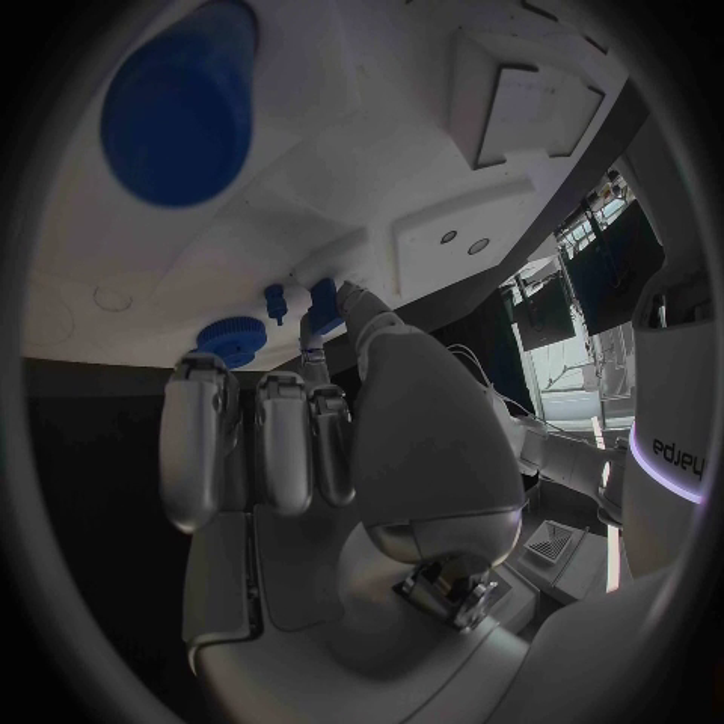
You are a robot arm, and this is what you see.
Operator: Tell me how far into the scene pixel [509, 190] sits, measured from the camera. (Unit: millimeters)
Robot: Approx. 97 mm
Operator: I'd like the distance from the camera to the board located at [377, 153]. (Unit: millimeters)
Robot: Approx. 66 mm
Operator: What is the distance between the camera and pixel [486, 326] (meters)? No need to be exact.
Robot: Approx. 1.14 m
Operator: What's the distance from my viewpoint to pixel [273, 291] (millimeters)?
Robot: Approx. 125 mm
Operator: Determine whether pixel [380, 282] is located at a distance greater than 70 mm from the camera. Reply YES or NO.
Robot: YES
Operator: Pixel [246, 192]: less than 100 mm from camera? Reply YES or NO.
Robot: YES
